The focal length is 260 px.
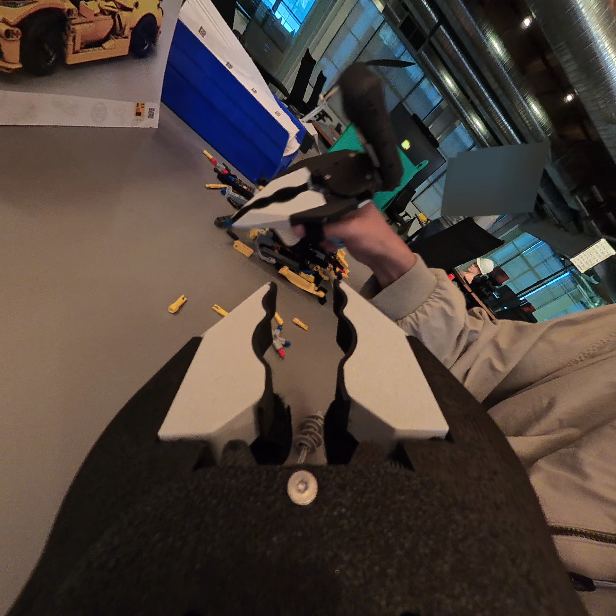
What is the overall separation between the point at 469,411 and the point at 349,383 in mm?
32

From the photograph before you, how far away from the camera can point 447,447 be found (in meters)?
0.060

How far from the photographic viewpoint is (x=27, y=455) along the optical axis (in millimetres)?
111

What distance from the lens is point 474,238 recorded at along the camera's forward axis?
48.11 inches

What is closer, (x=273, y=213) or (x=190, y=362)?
(x=190, y=362)

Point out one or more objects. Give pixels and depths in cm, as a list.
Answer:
- blue bin (220, 99): 38.3 cm

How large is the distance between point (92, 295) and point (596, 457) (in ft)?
1.543

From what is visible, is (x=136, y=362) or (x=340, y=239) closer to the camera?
(x=136, y=362)

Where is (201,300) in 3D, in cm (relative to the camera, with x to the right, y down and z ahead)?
(-9.3, -0.7, 22.5)

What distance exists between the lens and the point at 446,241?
1.339 metres

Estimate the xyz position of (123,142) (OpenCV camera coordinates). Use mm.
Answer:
(-199, -179, 279)

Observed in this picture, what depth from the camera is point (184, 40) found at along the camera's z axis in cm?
34.7

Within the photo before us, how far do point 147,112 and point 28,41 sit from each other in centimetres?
15.0

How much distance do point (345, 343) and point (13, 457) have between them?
5.78 inches

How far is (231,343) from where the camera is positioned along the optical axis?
91 mm

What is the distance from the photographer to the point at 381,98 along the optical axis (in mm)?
206

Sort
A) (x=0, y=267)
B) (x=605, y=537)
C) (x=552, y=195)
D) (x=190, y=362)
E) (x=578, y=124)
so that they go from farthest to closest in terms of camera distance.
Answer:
(x=552, y=195)
(x=578, y=124)
(x=605, y=537)
(x=0, y=267)
(x=190, y=362)

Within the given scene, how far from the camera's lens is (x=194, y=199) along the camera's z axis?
0.307 metres
